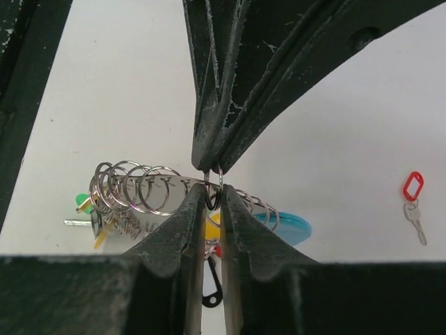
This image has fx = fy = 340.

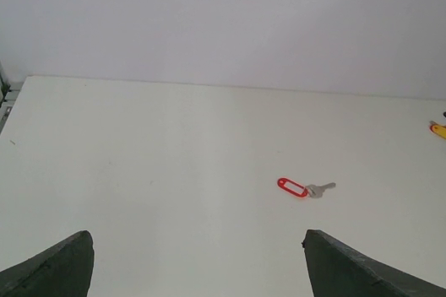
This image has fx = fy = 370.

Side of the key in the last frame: right.
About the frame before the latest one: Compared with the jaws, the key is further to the right in the image.
